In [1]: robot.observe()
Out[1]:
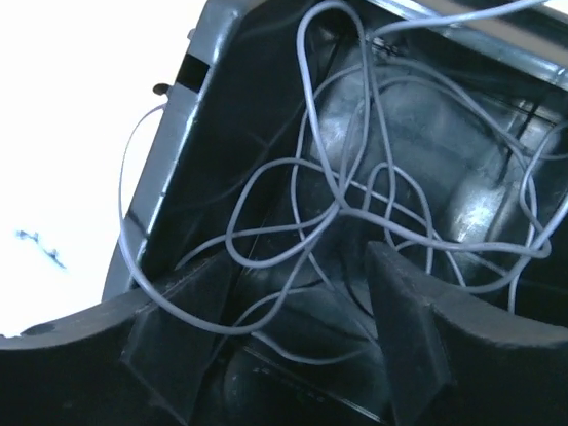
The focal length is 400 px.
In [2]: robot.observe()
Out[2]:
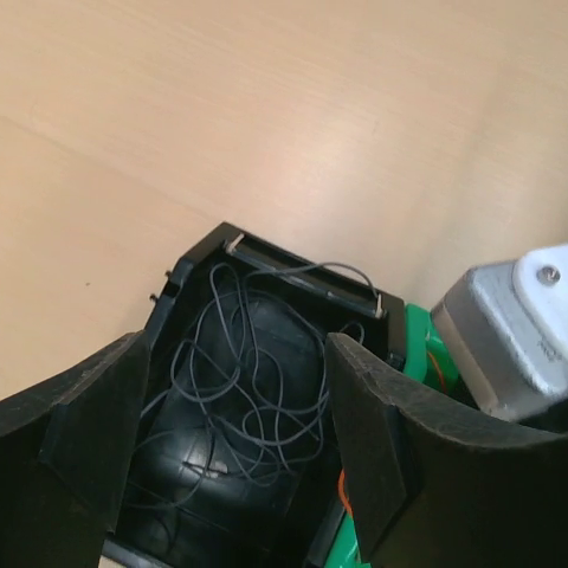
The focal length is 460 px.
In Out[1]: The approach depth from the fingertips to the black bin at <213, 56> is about 0.007 m.
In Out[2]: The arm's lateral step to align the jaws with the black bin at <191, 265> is 0.025 m to the left.
